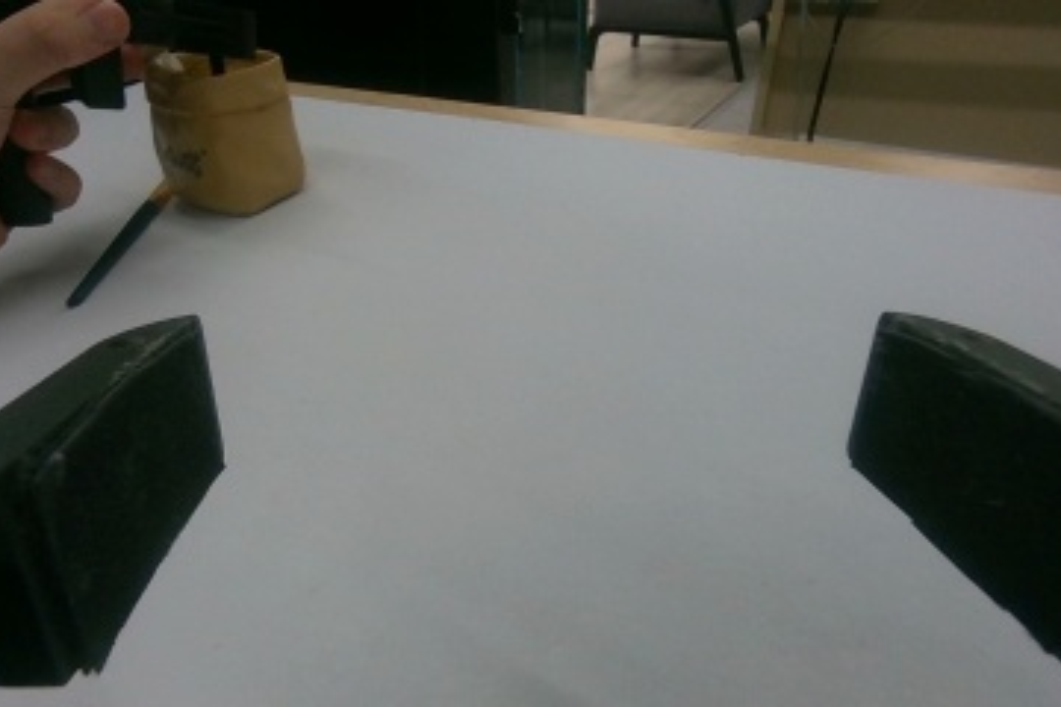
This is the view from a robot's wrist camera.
In a top-to-bottom list of what's in the photo, would the pouch seen at (222, 116) be placed ahead of the pencil seen at (137, 228)? Answer: yes
If the photo were rotated 180 degrees, which side would the pouch seen at (222, 116) end up on, right or left? Answer: right
If the gripper ignored the item closer to the image's bottom edge, which of the pouch seen at (222, 116) or the pencil seen at (137, 228) would it pick? Answer: the pouch
